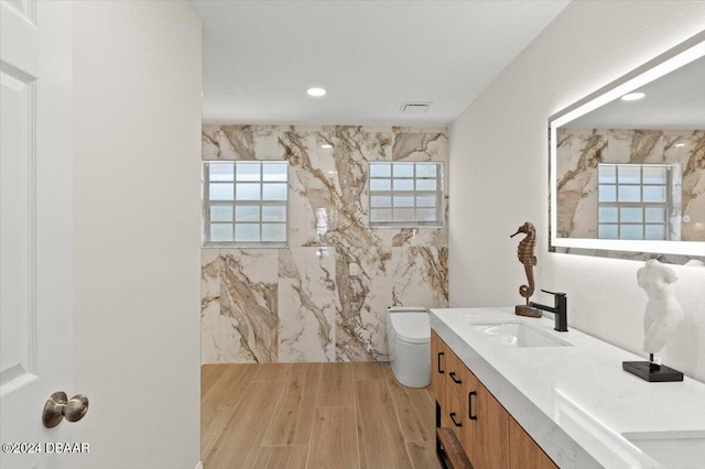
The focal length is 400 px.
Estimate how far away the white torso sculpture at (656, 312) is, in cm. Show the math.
Edge pixels: (651, 259), (659, 352)
Real span ≈ 30.1 cm
Span in pixels = √((659 - 651)² + (352 - 259)²) = 93 px
Distance from the camera = focal length · real span / span in pixels = 400 · 30.1 / 93 = 129.5 cm
